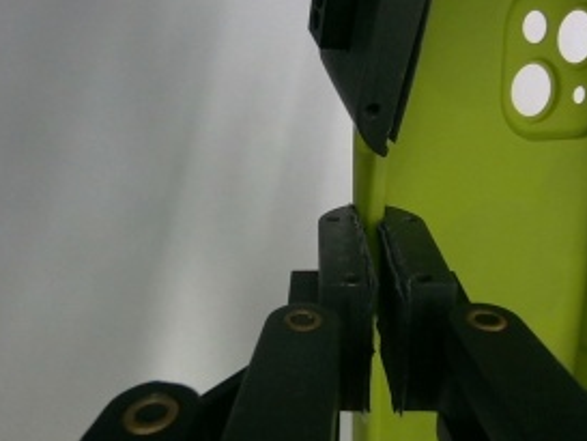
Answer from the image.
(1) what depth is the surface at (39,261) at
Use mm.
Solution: That's 174 millimeters.
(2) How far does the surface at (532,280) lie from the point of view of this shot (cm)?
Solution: Depth: 10.8 centimeters.
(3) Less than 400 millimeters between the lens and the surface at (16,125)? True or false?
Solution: true
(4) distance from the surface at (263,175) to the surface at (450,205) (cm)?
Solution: Estimated: 12.6 centimeters.
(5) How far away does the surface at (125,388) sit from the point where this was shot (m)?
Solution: About 0.179 meters.
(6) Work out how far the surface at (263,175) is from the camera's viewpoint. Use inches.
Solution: 8.4 inches.
